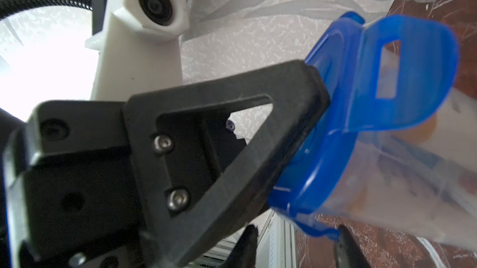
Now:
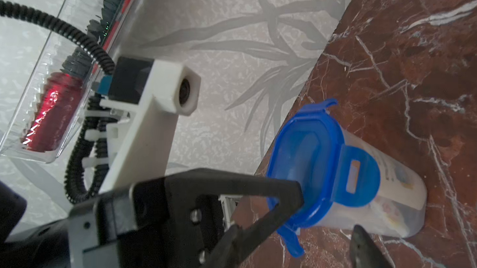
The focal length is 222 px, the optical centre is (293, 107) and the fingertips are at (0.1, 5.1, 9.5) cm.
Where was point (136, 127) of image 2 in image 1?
[103, 53]
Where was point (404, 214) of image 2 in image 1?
out of view
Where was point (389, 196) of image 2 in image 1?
out of view
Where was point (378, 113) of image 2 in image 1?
out of view
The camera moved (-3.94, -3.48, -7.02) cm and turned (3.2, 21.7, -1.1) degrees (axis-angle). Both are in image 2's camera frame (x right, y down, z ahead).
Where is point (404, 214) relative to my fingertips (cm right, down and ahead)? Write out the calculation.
Match in image 1: out of view, so can't triangulate
Depth ≈ 20.0 cm
Right of the camera ≈ 10.1 cm
Down from the camera ≈ 9.0 cm
From the fingertips = (right, down, depth) - fingertips = (10.1, 9.0, 20.0) - (0.1, 5.1, 9.5) = (10.0, 3.9, 10.5) cm
Between the fingers? no
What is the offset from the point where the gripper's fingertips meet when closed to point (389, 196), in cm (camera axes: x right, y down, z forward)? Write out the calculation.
Match in image 1: out of view, so can't triangulate
Depth ≈ 18.6 cm
Right of the camera ≈ 8.1 cm
Down from the camera ≈ 7.0 cm
From the fingertips = (right, down, depth) - fingertips = (8.1, 7.0, 18.6) - (0.1, 5.1, 9.5) = (8.0, 1.9, 9.1) cm
Between the fingers? no
